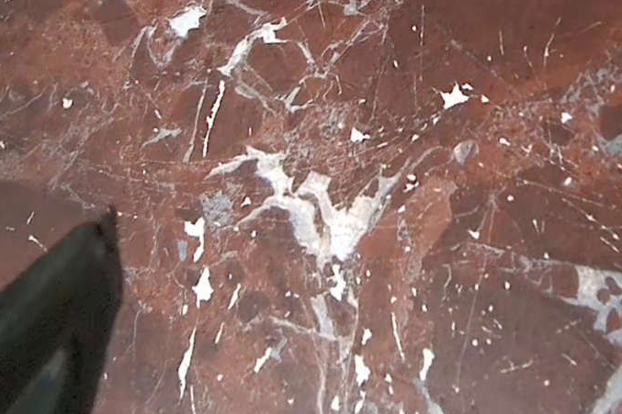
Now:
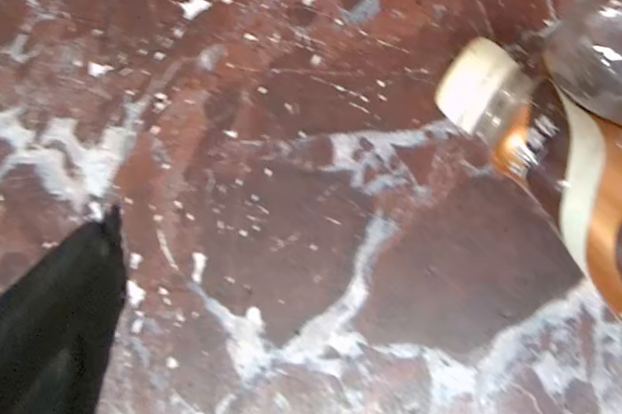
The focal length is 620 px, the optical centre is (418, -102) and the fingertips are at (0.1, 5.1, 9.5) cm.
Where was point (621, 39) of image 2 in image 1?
out of view
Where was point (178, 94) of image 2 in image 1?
[428, 179]
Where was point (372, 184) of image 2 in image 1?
[617, 332]
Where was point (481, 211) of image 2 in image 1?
out of view
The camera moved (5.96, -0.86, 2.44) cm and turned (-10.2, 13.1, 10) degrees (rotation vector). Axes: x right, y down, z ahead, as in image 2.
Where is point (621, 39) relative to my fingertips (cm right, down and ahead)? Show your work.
Match in image 1: out of view, so can't triangulate
Estimated depth ≈ 21.0 cm
Right of the camera ≈ 6.9 cm
Down from the camera ≈ 4.5 cm
Offset = (right, down, depth) − fingertips = (6.9, 4.5, 21.0) − (0.1, 5.1, 9.5) = (6.8, -0.6, 11.5) cm
Between the fingers? no
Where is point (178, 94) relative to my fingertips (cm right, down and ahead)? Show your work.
Match in image 1: (428, 179)
Lens distortion: small
With the camera's turn undone = (428, 179) rotated by (10.2, -13.1, -10) degrees = (326, 64)
Parallax in x = 326 − 178 = 148 px
Pixels from centre = 326 − 418 = -92 px
Depth = (focal length × move right − pixels from centre × move ahead) / parallax = (620 × 5.96 − (-92) × 2.44) / 148 = (3695.2 − (-224.48)) / 148 = 3919.68 / 148 = 26.5 cm
Right of the camera ≈ -10.3 cm
Down from the camera ≈ 7.8 cm
Offset = (right, down, depth) − fingertips = (-10.3, 7.8, 26.5) − (0.1, 5.1, 9.5) = (-10.4, 2.7, 17.0) cm
Between the fingers? no
